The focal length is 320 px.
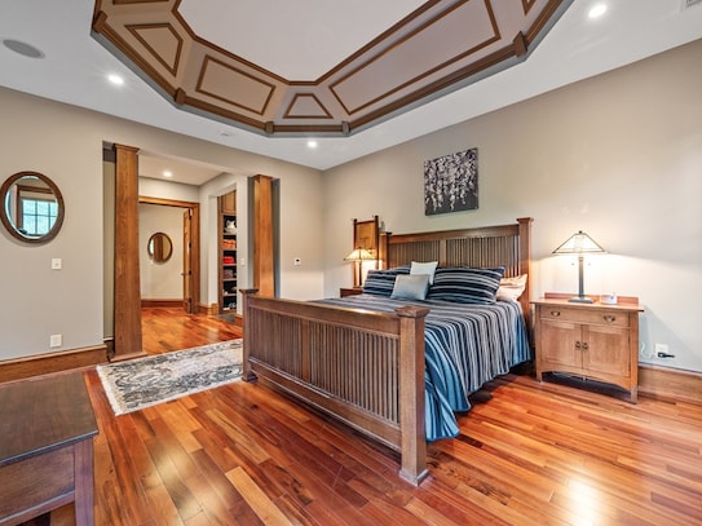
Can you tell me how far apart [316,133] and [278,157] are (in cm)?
115

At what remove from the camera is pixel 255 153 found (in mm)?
4870

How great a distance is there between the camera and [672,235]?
2320 millimetres

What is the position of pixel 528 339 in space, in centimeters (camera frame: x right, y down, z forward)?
(178, 76, 305)

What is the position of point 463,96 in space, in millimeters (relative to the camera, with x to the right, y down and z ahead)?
(1121, -1639, 3066)

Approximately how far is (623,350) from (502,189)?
6.11 ft

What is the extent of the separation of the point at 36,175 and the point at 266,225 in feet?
8.22

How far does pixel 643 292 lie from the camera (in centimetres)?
246

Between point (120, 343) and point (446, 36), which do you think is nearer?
point (446, 36)

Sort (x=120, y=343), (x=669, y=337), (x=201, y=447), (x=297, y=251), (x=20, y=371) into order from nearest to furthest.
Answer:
(x=201, y=447)
(x=669, y=337)
(x=20, y=371)
(x=120, y=343)
(x=297, y=251)

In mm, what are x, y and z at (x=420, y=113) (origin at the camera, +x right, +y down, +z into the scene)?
(786, -1648, 3464)

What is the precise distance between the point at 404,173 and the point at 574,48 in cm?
229

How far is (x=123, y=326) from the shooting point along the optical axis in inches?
151

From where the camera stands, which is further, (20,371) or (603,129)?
(20,371)

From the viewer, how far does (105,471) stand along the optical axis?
5.84 feet

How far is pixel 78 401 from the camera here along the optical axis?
144cm

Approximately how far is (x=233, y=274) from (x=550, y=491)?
667 cm

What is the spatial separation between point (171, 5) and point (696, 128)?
3.90 metres

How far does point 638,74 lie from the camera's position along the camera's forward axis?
2480 millimetres

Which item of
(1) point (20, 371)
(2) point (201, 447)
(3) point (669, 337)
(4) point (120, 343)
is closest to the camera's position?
(2) point (201, 447)

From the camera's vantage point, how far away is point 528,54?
7.85 feet

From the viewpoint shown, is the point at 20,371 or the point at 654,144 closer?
the point at 654,144

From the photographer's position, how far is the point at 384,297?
3539 mm
